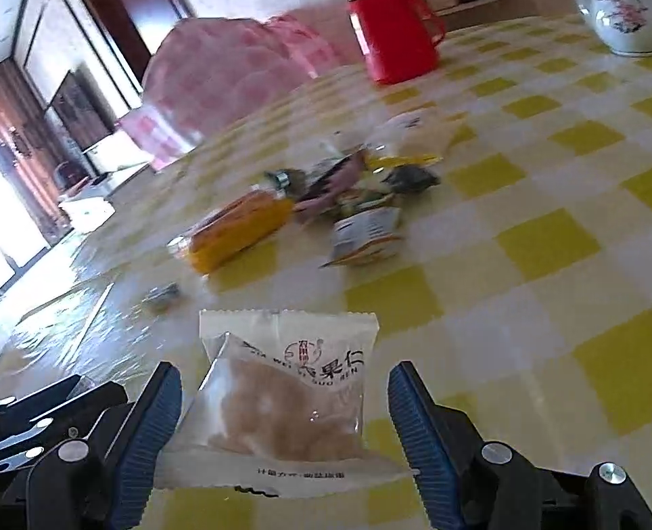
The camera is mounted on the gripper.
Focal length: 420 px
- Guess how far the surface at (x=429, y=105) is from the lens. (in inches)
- I'd estimate 21.0 inches.
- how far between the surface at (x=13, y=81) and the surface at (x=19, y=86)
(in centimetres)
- Straight line: 13.1 centimetres.
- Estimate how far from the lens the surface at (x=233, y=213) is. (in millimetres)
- Approximately 390 millimetres.
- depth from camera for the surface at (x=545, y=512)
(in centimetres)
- Looks like 6.4 centimetres.
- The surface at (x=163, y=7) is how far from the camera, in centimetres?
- Depth: 185.4 centimetres.
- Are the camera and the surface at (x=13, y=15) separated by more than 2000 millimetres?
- Yes.
